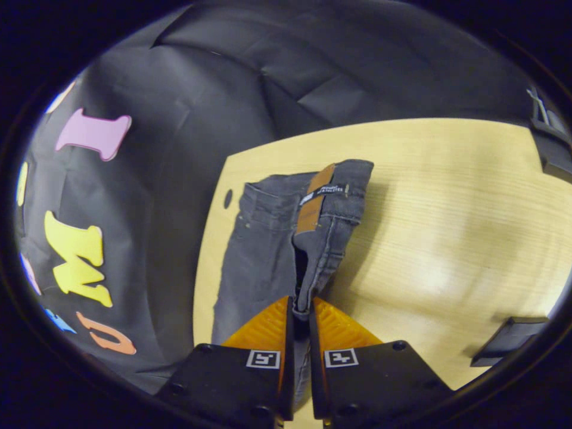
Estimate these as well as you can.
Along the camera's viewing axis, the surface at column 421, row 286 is 13 cm out.
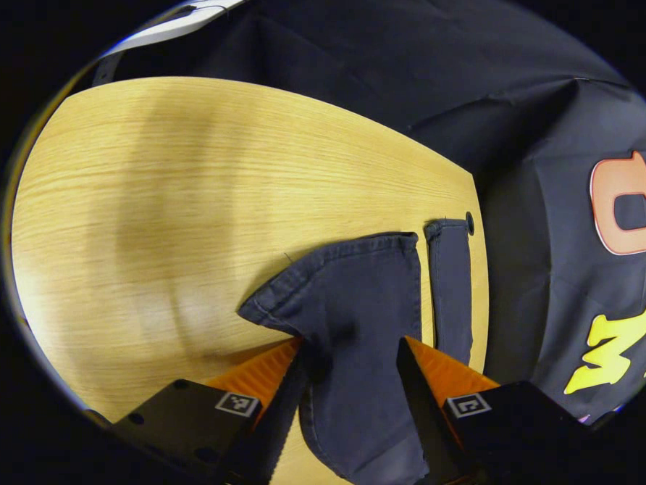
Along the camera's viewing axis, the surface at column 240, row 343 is 12 cm out.
